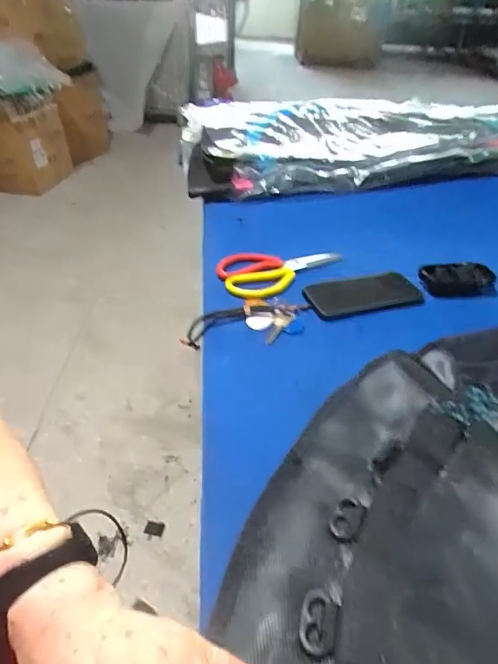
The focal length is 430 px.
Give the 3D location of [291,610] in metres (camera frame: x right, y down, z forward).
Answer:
(0.031, 0.203, 0.317)

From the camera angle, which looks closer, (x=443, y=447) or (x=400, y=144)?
(x=443, y=447)

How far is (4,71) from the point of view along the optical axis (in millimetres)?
2169

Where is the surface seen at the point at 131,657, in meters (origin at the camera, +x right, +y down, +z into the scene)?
(-0.067, 0.186, 0.248)

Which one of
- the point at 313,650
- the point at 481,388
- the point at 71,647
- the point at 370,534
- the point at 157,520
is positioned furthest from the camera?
the point at 157,520

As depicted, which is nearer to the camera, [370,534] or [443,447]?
[370,534]

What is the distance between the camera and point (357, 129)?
1188mm

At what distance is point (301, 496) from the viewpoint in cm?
38.6

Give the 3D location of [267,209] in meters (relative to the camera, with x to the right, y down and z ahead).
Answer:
(0.039, -0.254, 0.900)

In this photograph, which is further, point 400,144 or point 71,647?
point 400,144

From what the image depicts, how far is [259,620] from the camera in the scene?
0.311 meters

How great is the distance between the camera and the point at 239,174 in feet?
2.903

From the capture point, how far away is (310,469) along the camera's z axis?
0.406m

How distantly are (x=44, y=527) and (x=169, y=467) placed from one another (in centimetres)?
98.0

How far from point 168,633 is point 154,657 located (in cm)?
1.7

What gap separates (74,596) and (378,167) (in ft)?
3.220

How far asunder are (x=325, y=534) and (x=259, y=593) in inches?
2.81

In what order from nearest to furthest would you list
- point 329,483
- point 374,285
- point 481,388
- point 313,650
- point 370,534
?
1. point 313,650
2. point 370,534
3. point 329,483
4. point 481,388
5. point 374,285

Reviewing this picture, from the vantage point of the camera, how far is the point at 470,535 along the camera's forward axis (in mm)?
356

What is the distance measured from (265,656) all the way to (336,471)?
15.9 cm

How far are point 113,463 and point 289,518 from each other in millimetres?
1035

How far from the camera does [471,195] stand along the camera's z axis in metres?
0.967

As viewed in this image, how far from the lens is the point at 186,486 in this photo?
3.952 feet
